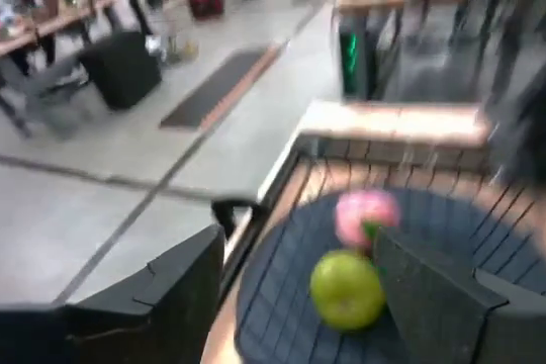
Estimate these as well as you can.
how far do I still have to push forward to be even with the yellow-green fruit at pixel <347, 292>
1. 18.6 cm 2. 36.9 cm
1

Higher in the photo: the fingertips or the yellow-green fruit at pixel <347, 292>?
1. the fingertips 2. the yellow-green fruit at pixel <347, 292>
1

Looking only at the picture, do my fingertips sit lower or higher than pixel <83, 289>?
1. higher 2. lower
1

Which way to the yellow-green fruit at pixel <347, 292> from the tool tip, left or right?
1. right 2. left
1

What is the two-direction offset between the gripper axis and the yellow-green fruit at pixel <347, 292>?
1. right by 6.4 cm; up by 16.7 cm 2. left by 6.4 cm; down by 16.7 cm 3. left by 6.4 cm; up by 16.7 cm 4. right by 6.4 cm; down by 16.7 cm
4

